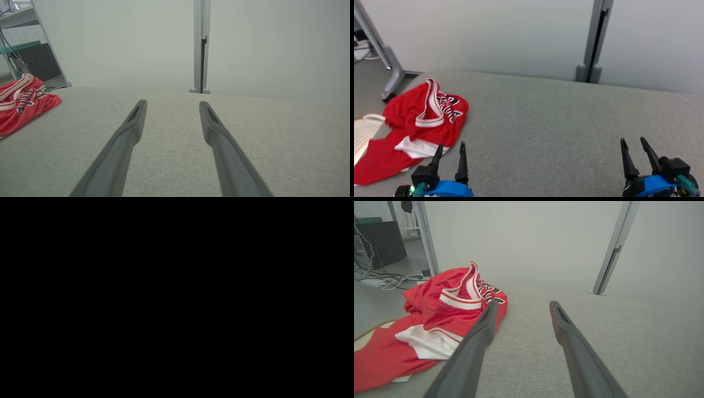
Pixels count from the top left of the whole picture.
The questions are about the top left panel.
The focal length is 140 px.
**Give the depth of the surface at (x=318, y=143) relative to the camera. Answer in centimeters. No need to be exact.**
It's 23 centimeters away.

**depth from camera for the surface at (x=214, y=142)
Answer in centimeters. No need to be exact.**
Maybe 8 centimeters.

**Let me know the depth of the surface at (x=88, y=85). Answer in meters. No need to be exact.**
The depth is 1.00 meters.

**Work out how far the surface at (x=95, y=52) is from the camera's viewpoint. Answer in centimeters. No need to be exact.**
I'd estimate 82 centimeters.

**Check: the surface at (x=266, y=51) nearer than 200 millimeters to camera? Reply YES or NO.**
NO

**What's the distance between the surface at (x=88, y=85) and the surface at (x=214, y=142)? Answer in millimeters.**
roughly 1145 millimeters

